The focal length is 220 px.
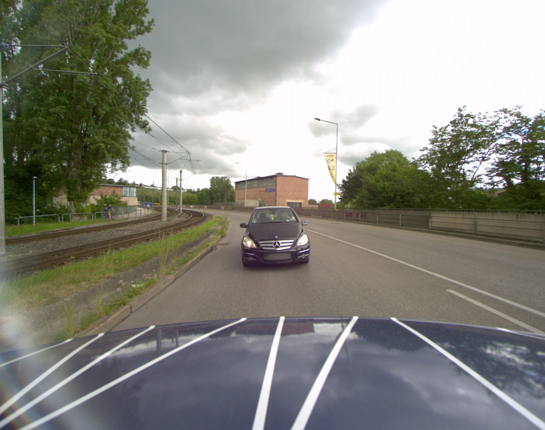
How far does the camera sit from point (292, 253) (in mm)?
5113

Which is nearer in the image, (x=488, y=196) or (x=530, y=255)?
(x=530, y=255)

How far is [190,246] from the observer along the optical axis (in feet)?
25.1

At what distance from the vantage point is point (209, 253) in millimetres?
8311

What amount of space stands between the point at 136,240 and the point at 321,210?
55.5 feet

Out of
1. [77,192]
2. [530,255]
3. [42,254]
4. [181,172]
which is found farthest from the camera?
[181,172]

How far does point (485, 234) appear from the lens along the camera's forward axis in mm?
8141

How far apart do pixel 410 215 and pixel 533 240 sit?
543cm

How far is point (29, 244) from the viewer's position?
9.57 meters

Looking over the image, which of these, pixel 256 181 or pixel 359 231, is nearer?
pixel 359 231

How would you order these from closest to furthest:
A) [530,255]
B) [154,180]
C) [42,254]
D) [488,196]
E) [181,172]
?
[530,255] → [42,254] → [488,196] → [181,172] → [154,180]

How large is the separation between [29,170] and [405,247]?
2975 centimetres

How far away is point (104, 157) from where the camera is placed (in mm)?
21134

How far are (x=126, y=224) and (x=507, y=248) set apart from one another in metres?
24.4

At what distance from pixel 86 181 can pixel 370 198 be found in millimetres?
28096

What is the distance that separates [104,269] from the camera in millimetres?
4424

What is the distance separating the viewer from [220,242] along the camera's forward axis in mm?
10791

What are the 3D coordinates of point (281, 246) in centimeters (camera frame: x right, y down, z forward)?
(24, 74, 510)

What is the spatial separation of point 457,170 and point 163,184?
80.3 ft

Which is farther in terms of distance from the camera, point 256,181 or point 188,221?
point 256,181

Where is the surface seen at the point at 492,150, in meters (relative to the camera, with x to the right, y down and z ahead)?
(16.05, -4.66, 14.79)

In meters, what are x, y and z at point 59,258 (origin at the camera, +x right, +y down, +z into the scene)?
(-7.17, 1.48, 7.77)

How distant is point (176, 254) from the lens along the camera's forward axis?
636 centimetres
